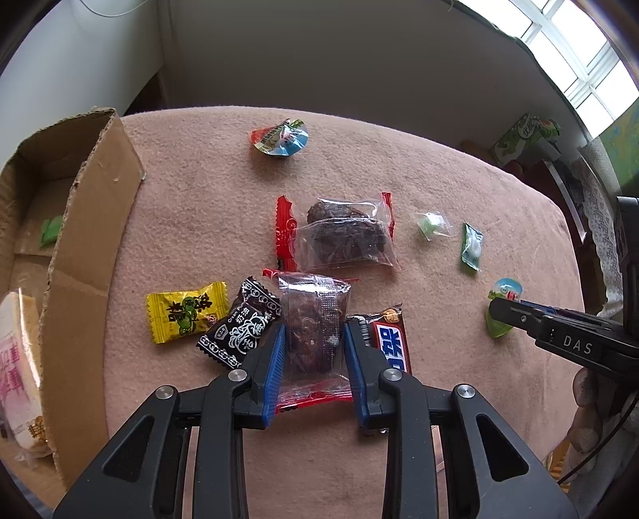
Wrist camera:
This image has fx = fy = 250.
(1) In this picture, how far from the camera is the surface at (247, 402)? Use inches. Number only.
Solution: 2.6
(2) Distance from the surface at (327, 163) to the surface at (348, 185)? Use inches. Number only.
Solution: 0.9
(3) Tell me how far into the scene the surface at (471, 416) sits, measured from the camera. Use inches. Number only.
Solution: 2.0
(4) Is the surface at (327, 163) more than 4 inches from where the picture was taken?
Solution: yep
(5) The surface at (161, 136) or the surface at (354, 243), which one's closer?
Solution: surface at (354, 243)
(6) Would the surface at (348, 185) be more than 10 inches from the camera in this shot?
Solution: nope
